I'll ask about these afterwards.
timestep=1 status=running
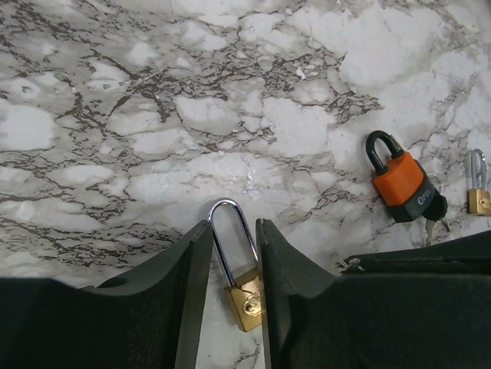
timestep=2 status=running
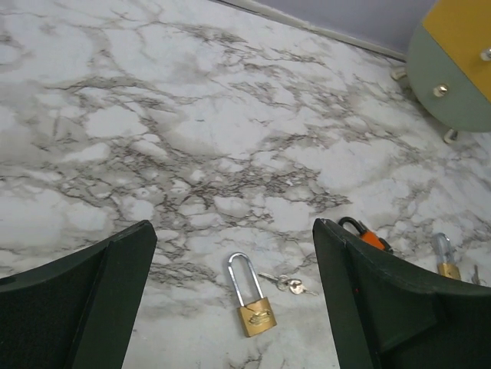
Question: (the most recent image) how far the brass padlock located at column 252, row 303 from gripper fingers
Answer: 15.0 centimeters.

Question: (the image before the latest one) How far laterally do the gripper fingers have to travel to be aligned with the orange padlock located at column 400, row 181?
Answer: Right by 12.6 centimeters.

